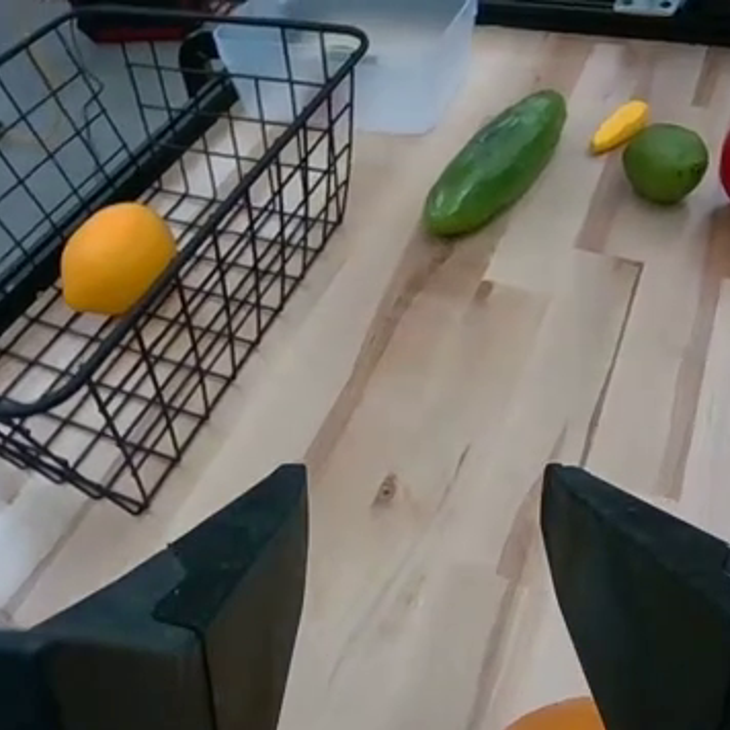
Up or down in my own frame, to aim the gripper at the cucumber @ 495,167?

up

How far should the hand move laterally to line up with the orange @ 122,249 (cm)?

left 15.4 cm

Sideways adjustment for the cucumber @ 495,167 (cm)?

right 7.1 cm

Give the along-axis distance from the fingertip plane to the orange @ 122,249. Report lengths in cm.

29.2 cm

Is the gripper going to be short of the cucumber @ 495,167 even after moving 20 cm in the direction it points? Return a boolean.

true

